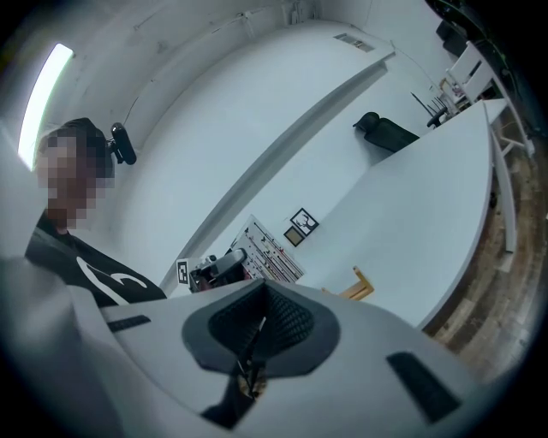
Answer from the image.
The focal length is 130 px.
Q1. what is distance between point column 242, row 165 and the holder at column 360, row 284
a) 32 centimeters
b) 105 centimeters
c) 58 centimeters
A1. b

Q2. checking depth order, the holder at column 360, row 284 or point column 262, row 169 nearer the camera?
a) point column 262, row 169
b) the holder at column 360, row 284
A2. b

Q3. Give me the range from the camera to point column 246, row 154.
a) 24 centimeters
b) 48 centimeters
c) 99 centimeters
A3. c

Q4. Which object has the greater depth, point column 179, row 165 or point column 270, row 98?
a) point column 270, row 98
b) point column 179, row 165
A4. b

